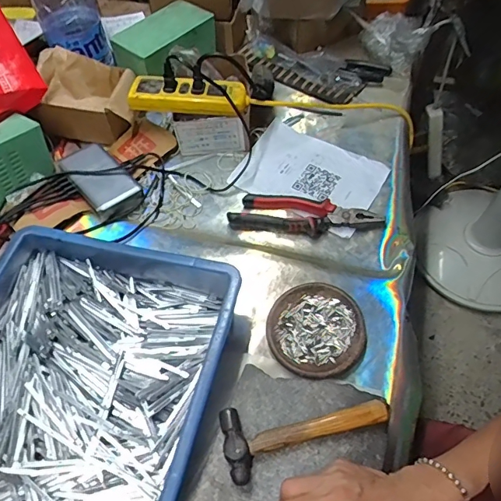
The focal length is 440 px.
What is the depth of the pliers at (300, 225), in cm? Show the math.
Edges: (227, 212), (381, 226)
True span across the view ≈ 22.2 cm
Apparent span = sqrt((381 - 227)^2 + (226 - 212)^2) = 155 px
Distance from the camera = focal length * true span / apparent span = 440 * 22.2 / 155 = 63.0 cm
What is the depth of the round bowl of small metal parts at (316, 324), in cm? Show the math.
Edges: (265, 330), (366, 330)
True span across the view ≈ 12.2 cm
Apparent span = 366 - 265 = 101 px
Distance from the camera = focal length * true span / apparent span = 440 * 12.2 / 101 = 53.1 cm
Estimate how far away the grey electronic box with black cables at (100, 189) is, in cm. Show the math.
Edges: (78, 150), (129, 213)
True span across the view ≈ 12.4 cm
Apparent span = sqrt((129 - 78)^2 + (213 - 150)^2) = 81 px
Distance from the camera = focal length * true span / apparent span = 440 * 12.4 / 81 = 67.4 cm
